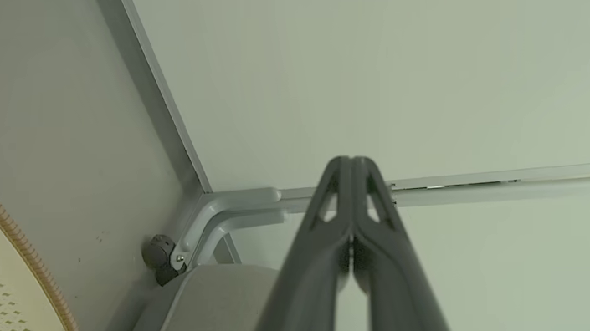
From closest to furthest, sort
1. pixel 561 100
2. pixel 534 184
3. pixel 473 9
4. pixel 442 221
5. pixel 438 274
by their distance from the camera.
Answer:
1. pixel 473 9
2. pixel 561 100
3. pixel 534 184
4. pixel 442 221
5. pixel 438 274

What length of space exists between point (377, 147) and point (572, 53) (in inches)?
15.50

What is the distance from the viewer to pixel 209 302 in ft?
2.376

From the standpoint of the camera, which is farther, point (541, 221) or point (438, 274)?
point (438, 274)

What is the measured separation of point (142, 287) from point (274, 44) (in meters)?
0.528

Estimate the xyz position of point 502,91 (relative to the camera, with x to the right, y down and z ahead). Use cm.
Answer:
(38.6, -13.8, 72.6)

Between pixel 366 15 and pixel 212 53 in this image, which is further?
pixel 212 53

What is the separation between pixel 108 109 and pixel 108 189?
0.146 meters

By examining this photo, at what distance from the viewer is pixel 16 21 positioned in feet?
1.998

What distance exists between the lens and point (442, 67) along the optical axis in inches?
28.31

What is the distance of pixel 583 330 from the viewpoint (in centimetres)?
110.7

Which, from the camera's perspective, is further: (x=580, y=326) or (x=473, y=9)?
(x=580, y=326)

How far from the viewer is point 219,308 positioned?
70.8 centimetres

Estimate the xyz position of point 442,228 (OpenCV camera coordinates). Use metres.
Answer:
(0.348, 0.149, 0.950)

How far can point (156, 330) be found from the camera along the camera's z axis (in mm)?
703

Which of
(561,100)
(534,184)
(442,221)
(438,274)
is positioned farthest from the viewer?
(438,274)

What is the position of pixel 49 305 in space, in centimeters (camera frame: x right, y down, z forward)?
(-26.1, 15.0, 46.8)

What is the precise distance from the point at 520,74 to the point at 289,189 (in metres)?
0.530

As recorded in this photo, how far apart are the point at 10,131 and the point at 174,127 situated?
0.407 metres

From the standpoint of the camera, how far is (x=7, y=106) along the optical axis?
23.19 inches

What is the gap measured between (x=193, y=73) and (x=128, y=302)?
1.453 ft

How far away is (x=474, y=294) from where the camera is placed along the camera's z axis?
42.26 inches

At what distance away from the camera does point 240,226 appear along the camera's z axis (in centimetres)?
101.2
